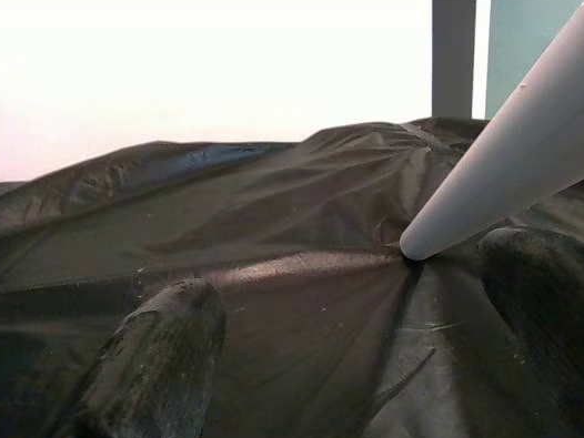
In this image, is the spot at pixel column 492, row 85 over 39 cm away from the camera?
yes
Please tell me the depth of the spot at pixel column 164, row 122 as seen from the camera. (Unit: centimeters) Just the number.
59.9
How far back from the lens is the white tapered table leg at column 532, row 123, in centimeters? Just the number.
10.4
